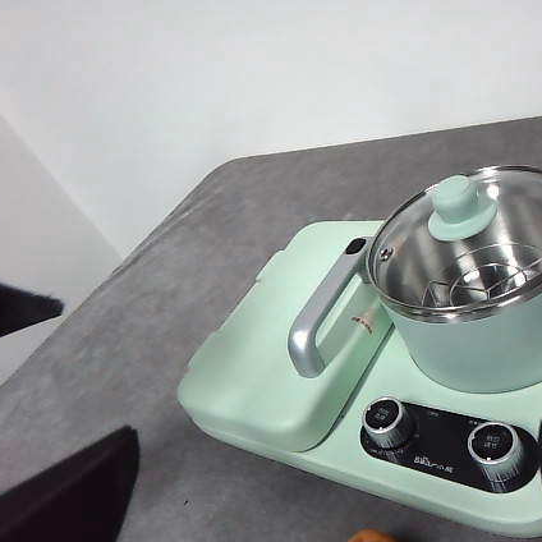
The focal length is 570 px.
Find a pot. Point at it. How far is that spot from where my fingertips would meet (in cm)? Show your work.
Where the fingertips would meet: at (342, 443), depth ≈ 12.3 cm
Pot: at (487, 280), depth ≈ 44.5 cm
Ahead = object depth - fingertip depth = 44.5 - 12.3 = 32.2 cm
Right of the fingertips ≈ 11.5 cm
Down from the fingertips ≈ -4.8 cm
Total distance = √(ahead² + right² + down²) = √(32.2² + 11.5² + (-4.8)²) = 34.5 cm
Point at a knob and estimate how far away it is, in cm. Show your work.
Pixel: (387, 422)
Opposite edges: (373, 401), (401, 444)
Size in pixels = √((401 - 373)² + (444 - 401)²) = 51 px
Real size ≈ 3.9 cm
Depth = focal length · real size / size in pixels = 570 · 3.9 / 51 = 43.6 cm
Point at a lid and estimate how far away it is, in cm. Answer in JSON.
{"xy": [487, 237], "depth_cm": 43.5}
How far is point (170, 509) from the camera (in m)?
0.55
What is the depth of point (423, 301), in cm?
45.3
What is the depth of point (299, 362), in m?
0.46
